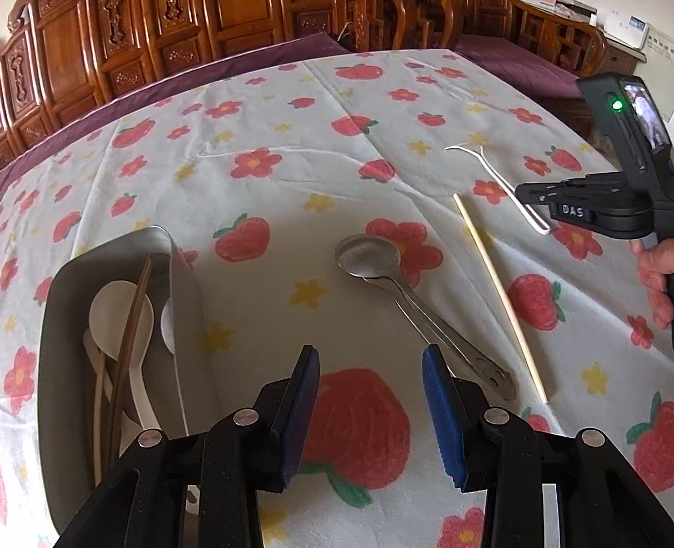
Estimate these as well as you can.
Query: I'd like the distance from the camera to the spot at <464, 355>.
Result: ~19.6 cm
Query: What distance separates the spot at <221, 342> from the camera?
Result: ~21.4 cm
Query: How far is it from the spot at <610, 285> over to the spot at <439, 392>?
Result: ~24.2 cm
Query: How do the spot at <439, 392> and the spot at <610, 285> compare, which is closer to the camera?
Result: The spot at <439, 392>
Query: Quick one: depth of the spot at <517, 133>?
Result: ~35.3 cm
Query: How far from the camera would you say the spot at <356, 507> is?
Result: ~15.0 cm
